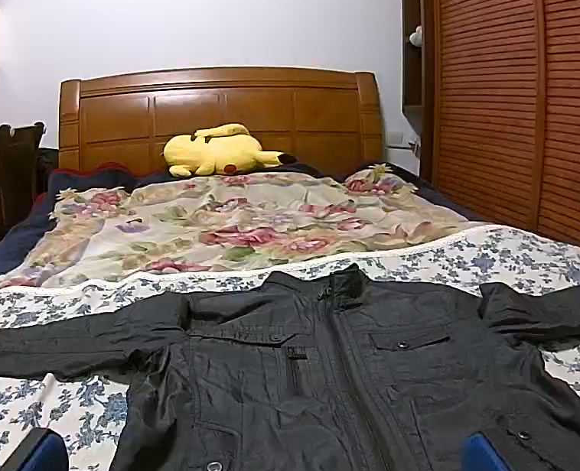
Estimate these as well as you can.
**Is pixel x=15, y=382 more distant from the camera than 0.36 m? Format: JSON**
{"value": true}

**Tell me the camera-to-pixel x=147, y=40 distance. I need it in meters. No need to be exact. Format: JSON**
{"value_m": 1.9}

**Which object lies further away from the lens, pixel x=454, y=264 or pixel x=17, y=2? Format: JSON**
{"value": "pixel x=17, y=2"}

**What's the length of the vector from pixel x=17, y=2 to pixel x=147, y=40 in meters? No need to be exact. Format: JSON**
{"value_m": 0.7}

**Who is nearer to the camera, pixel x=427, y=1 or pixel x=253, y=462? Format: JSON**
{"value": "pixel x=253, y=462"}

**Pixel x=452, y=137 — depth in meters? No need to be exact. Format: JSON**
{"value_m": 1.7}

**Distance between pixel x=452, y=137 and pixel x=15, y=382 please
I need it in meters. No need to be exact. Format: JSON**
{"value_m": 1.6}

